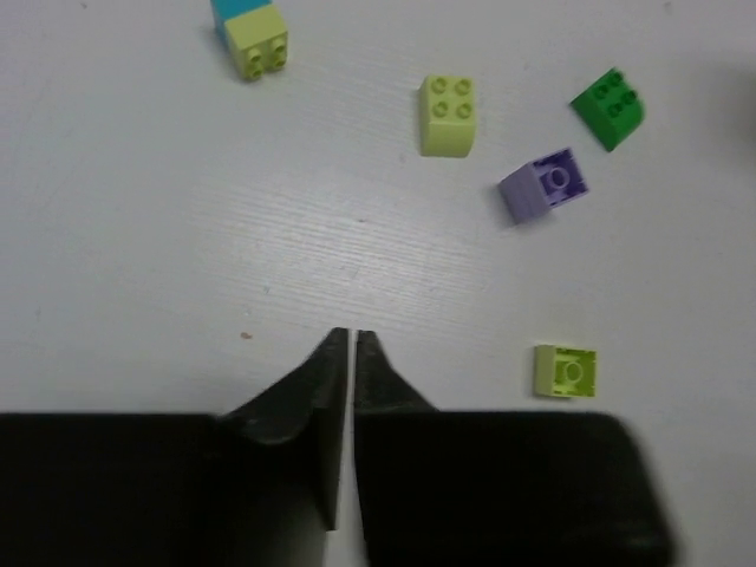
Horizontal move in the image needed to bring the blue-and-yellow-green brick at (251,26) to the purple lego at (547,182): right.
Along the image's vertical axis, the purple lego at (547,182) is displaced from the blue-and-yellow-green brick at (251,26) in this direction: down.
